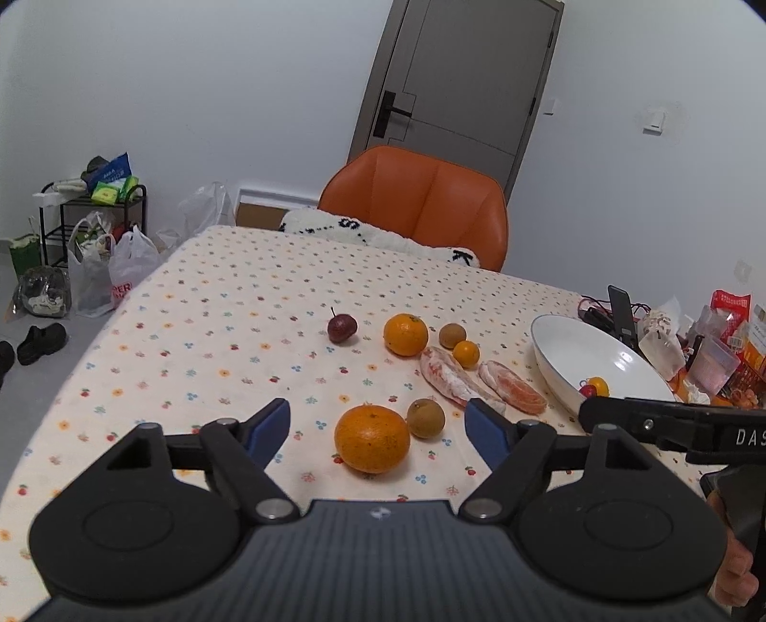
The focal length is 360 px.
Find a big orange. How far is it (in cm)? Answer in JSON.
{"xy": [372, 439], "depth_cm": 18.6}
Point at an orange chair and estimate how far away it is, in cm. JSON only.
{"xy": [417, 206], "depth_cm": 89.4}
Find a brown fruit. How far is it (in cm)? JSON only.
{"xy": [425, 417], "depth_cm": 23.2}
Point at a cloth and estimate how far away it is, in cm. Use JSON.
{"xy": [216, 306], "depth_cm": 30.9}
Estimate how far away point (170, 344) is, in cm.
24.8
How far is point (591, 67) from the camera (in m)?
1.118
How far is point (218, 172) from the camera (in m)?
1.503
